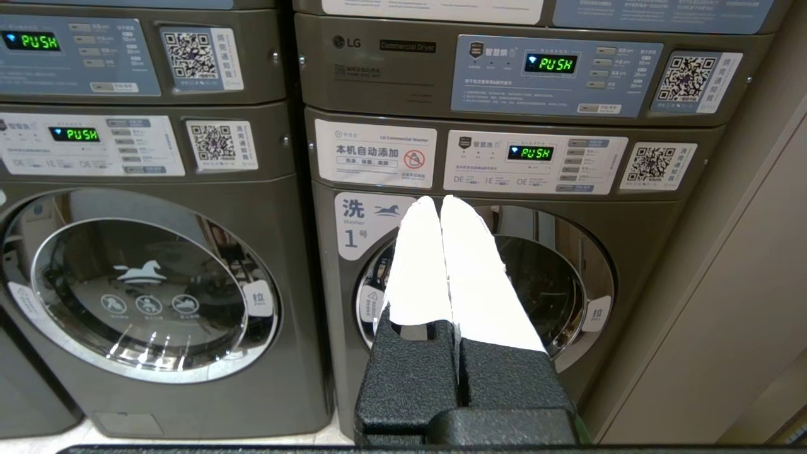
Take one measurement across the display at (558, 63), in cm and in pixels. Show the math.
Real span: about 6.7 cm
Endpoints: (526, 62), (576, 65)
Span in the image = sqrt((576 - 526)^2 + (65 - 62)^2) = 50 px
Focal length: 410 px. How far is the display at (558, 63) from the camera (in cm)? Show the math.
Depth = focal length * real span / span in the image = 410 * 6.7 / 50 = 54.9 cm
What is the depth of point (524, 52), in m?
0.533
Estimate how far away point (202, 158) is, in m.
0.653
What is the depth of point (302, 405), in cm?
108.3
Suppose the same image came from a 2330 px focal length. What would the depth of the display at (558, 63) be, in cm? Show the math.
Depth = focal length * real span / span in the image = 2330 * 6.7 / 50 = 312.2 cm
